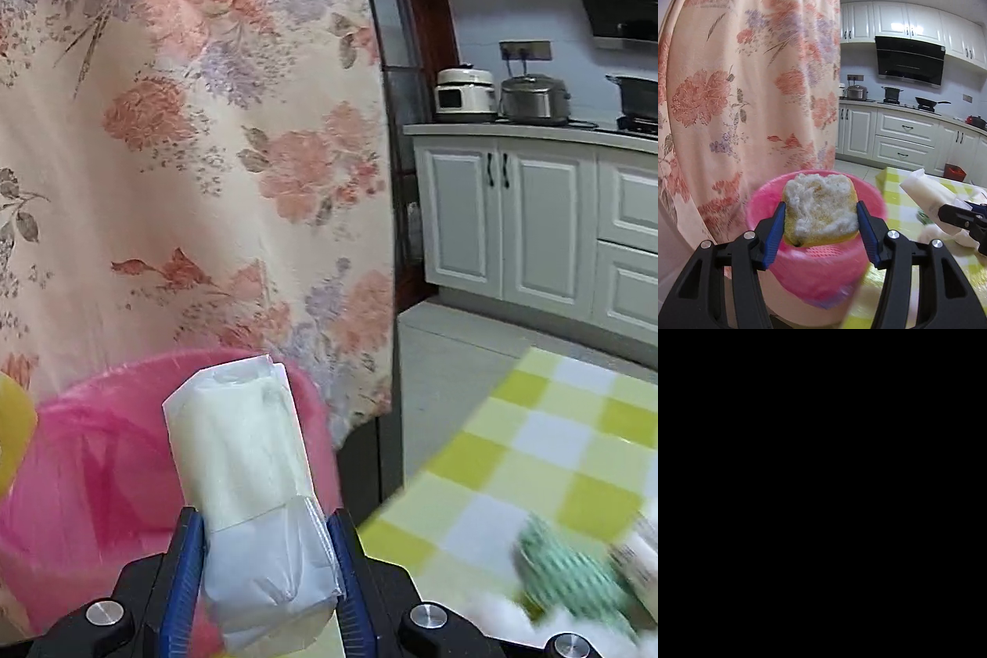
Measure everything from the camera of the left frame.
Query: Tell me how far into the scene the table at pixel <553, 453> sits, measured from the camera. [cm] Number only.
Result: 33.5
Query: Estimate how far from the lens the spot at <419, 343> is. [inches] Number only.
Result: 73.1
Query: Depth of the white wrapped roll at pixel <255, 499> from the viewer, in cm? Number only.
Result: 11.0
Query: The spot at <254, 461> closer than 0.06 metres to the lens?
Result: nope
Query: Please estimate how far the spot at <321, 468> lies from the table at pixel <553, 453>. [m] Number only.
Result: 0.195
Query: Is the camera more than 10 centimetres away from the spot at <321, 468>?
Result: yep
